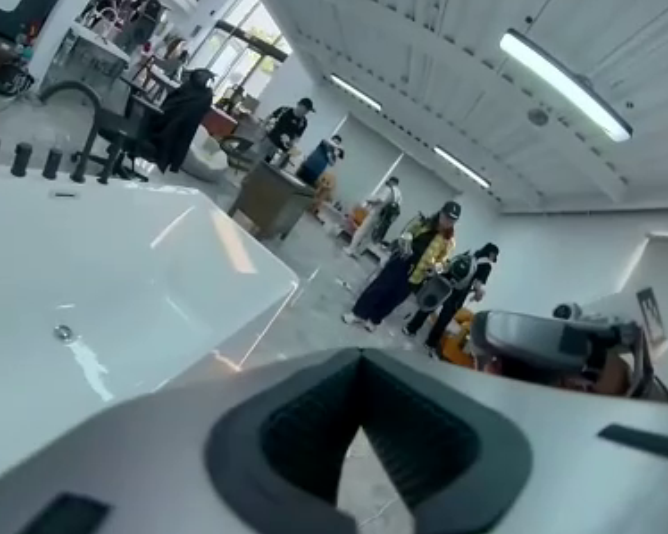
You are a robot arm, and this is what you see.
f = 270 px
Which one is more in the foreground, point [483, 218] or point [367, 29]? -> Point [367, 29]
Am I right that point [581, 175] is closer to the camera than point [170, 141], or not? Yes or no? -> No
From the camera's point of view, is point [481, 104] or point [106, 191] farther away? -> Point [481, 104]
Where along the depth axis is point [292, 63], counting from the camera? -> 3.91 m
